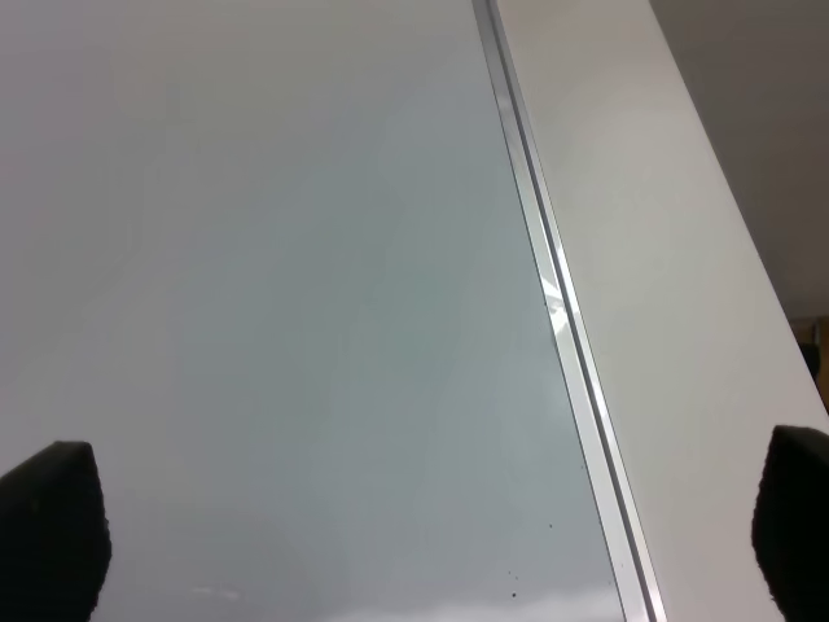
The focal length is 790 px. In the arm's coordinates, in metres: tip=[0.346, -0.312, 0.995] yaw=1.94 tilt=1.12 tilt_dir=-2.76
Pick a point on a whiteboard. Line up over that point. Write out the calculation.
Whiteboard: pixel (272, 294)
Where the gripper would land: below the image
Gap right in the image: about -0.077 m
Gap up in the image: about 0.244 m
Image right, in the arm's axes = (cos(yaw), sin(yaw)) = (cos(1.94), sin(1.94)) = (-0.361, 0.933)
Image up, in the arm's axes = (-sin(yaw), cos(yaw)) = (-0.933, -0.361)
Move = gap right * image right + gap up * image up = -0.077 * (-0.361, 0.933) + 0.244 * (-0.933, -0.361) = (-0.200, -0.160) m
New position = tip + move = (0.346, -0.312) + (-0.200, -0.160) = (0.146, -0.472) m
Distance to move = sqrt((-0.200)^2 + (-0.160)^2) = 0.256 m
Already lined up (within 0.02 m)? 0.256 >= 0.02, so no
